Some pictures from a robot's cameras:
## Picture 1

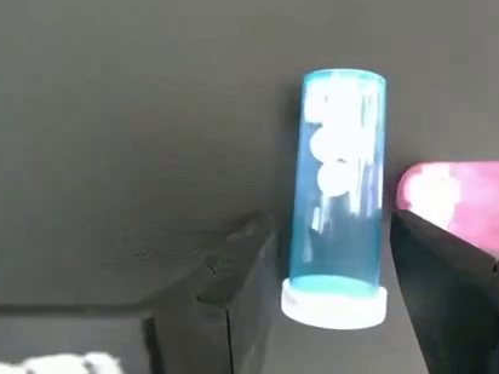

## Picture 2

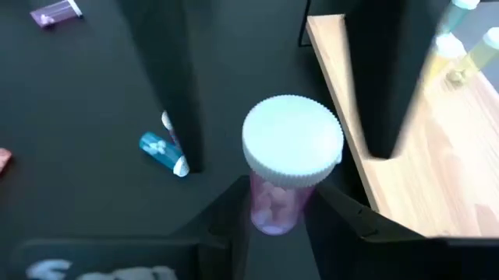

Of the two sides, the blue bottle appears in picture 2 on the left.
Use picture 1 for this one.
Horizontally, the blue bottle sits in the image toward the right.
